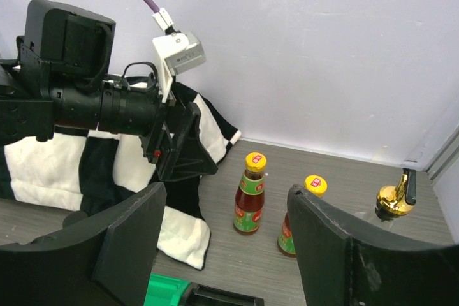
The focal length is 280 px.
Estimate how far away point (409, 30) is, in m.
0.512
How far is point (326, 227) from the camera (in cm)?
9.0
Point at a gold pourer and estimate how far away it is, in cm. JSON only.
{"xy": [396, 197], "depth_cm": 28.5}
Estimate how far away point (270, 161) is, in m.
0.687
